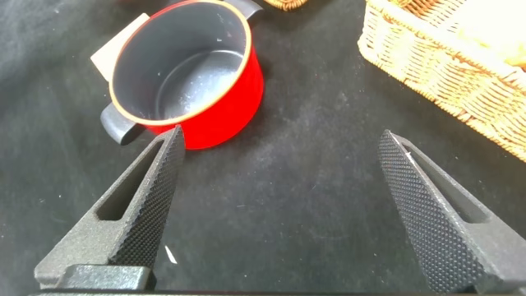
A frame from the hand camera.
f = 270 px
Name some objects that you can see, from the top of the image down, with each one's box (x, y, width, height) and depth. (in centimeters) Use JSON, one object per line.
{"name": "wicker basket", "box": [358, 0, 168, 161], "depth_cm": 21.0}
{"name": "red pot", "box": [101, 0, 163, 150], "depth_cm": 33.3}
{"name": "beige wooden block", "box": [90, 13, 60, 68], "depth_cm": 35.6}

